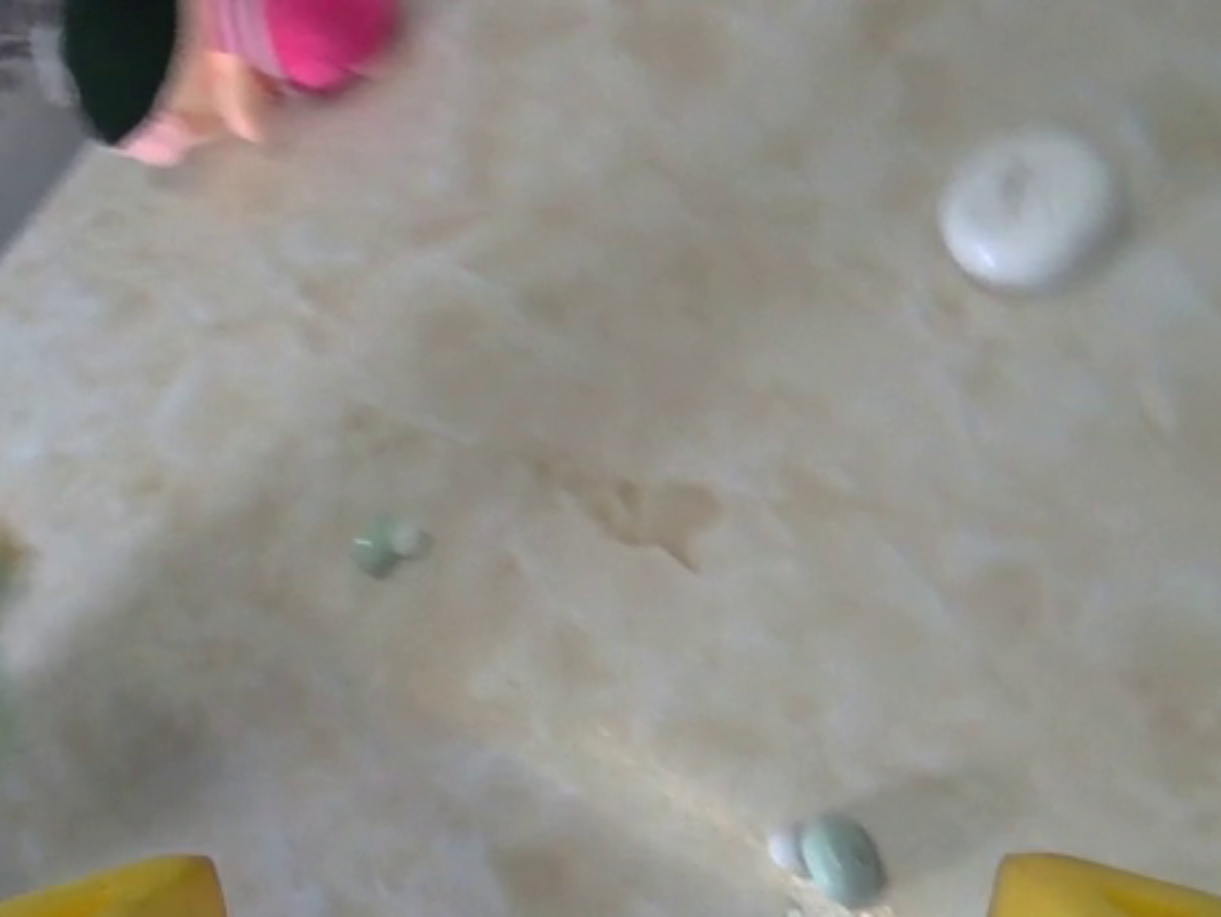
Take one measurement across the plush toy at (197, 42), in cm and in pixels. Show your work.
True size: about 18.6 cm
Endpoints: (41, 60), (398, 20)
Size in the image = sqrt((398 - 41)^2 + (60 - 20)^2) = 359 px
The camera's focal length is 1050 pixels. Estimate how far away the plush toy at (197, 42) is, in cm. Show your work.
Distance from the camera = focal length * true size / size in the image = 1050 * 18.6 / 359 = 54.4 cm
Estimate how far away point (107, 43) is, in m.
0.517
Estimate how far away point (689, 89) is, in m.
0.420
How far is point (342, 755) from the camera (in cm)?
34.9
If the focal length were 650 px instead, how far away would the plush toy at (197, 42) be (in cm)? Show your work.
Distance from the camera = focal length * true size / size in the image = 650 * 18.6 / 359 = 33.7 cm
